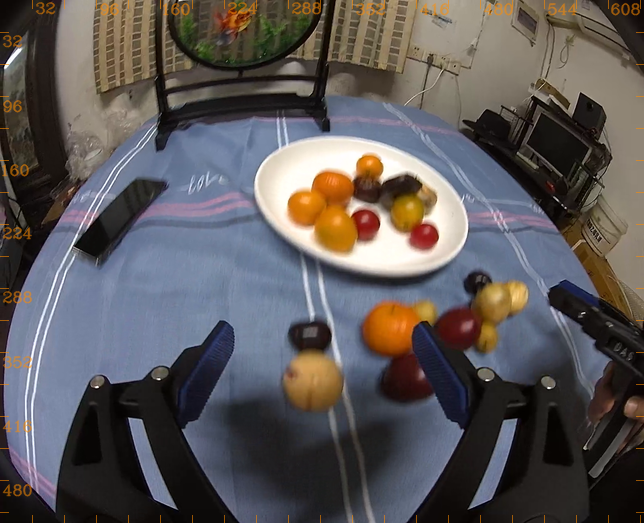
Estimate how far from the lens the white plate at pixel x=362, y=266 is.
194 mm.
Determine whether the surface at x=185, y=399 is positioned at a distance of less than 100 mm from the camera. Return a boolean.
True
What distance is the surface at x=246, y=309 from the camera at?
193 mm.
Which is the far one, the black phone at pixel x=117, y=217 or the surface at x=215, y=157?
The surface at x=215, y=157.
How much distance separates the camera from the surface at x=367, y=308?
208 mm.
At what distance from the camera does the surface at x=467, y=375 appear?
68 mm.
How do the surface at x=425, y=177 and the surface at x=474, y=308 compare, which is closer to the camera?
The surface at x=474, y=308.
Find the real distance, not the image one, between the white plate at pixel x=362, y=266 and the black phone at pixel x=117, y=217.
300 mm.
